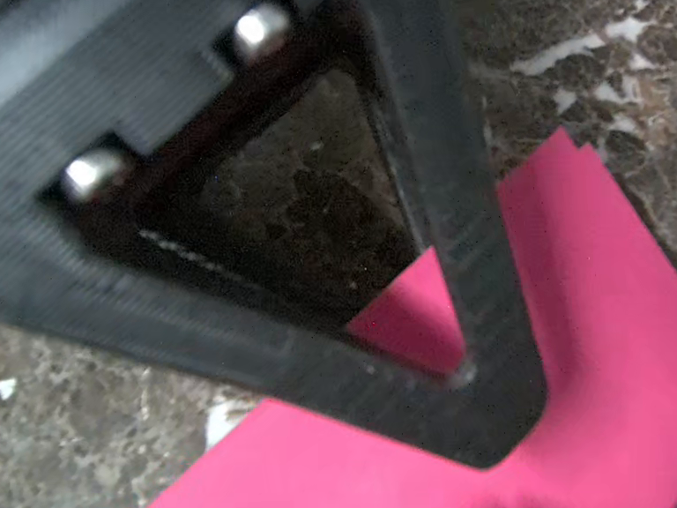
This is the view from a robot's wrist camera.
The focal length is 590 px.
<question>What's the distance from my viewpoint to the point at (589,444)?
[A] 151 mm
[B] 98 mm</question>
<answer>[B] 98 mm</answer>
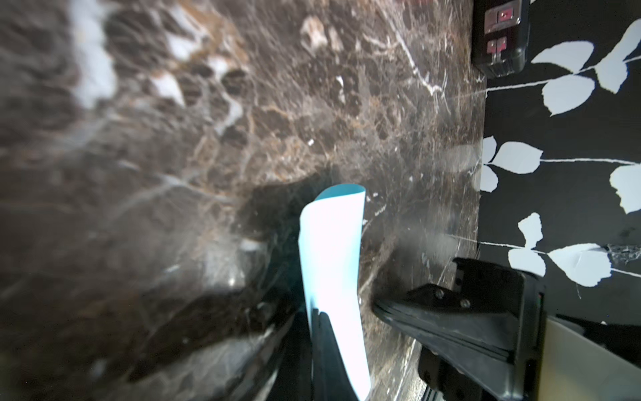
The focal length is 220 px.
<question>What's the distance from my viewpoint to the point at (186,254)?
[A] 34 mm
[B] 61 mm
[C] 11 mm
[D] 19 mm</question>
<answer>[B] 61 mm</answer>
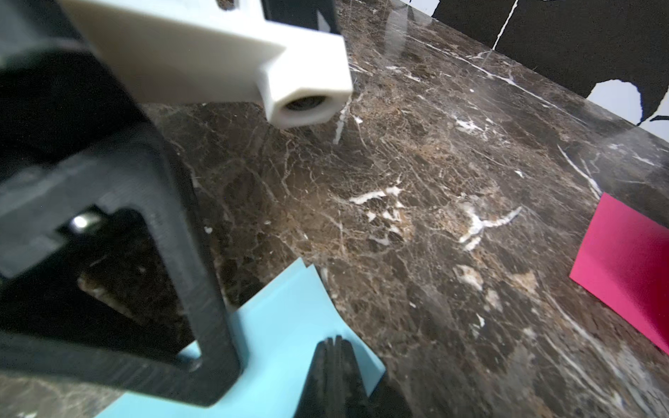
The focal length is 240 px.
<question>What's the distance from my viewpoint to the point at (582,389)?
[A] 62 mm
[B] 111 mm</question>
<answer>[B] 111 mm</answer>
